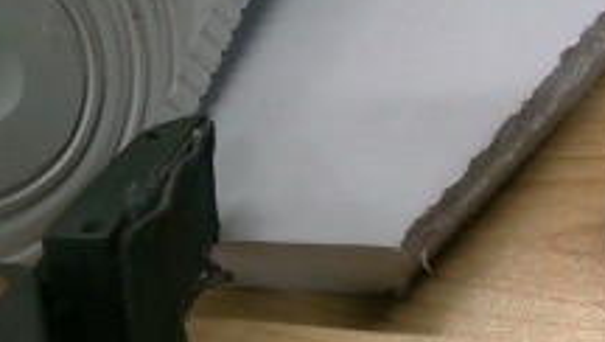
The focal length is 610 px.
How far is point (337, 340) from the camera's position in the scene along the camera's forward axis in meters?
0.114

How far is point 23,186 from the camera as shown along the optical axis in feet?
0.309

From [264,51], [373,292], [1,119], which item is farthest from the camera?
[264,51]

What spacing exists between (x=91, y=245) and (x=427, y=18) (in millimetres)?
86

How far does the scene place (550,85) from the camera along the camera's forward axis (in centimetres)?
10.6

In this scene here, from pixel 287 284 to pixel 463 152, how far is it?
4.3 centimetres

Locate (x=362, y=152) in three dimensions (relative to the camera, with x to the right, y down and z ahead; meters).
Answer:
(0.011, -0.003, 0.111)

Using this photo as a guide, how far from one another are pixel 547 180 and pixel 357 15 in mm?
55

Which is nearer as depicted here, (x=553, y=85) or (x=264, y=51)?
(x=553, y=85)

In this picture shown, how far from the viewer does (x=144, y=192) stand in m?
0.075

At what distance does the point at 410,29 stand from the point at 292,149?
0.120ft

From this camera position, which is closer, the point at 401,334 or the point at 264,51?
the point at 401,334

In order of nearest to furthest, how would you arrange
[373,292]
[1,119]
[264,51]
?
[1,119]
[373,292]
[264,51]

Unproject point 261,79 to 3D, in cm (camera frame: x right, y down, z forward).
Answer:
(-0.8, -2.0, 13.3)

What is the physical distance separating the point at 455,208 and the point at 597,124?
40 mm

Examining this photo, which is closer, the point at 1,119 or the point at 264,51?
the point at 1,119

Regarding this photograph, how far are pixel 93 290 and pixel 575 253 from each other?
7.9 cm

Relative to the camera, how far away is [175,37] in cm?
11.4

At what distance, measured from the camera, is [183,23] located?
0.115m

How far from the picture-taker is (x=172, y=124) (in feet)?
0.332

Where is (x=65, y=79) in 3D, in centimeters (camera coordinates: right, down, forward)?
(-3.6, -1.4, 9.6)

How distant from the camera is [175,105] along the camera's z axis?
0.385 ft

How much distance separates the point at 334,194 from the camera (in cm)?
10.8
